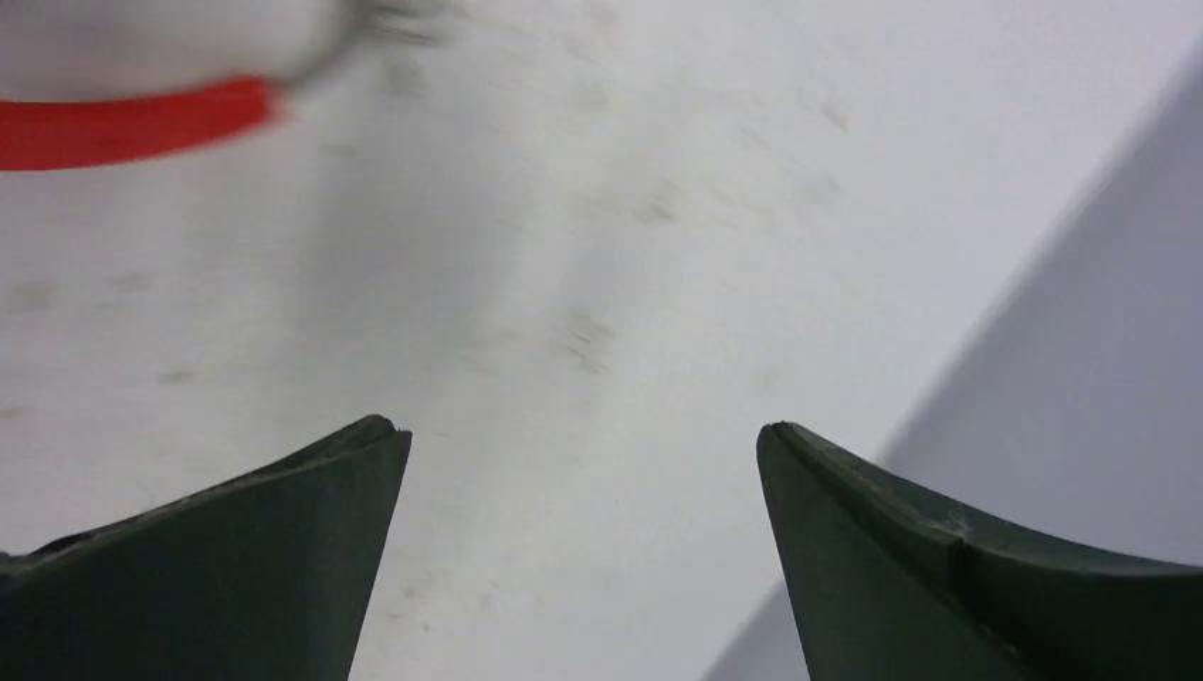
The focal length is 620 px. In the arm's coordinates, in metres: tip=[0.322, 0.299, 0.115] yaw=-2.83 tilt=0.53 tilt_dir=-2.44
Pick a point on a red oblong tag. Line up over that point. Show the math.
Red oblong tag: pixel (60, 135)
Going straight down, the gripper lands at: (445, 225)
Error right in the picture ≈ -0.094 m
Error up in the picture ≈ 0.051 m
Picture right, in the arm's axes = (cos(yaw), sin(yaw)) = (cos(-2.83), sin(-2.83)) = (-0.952, -0.307)
Picture up, in the arm's axes = (-sin(yaw), cos(yaw)) = (0.307, -0.952)
Move = error right × picture right + error up × picture up = -0.094 × (-0.952, -0.307) + 0.051 × (0.307, -0.952) = (0.105, -0.020) m
Target = tip + move = (0.322, 0.299) + (0.105, -0.020) = (0.427, 0.279) m
Distance to move = √(0.105² + (-0.020)²) = 0.107 m
Already lined up (within 0.02 m)? 0.107 ≥ 0.02, so no
